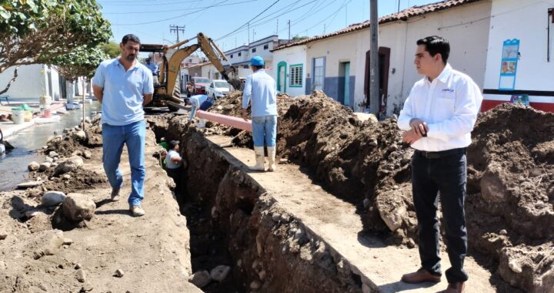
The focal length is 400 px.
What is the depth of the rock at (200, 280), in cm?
497.7
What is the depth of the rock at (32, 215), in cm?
441.4
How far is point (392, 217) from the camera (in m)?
3.83
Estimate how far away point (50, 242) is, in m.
3.59
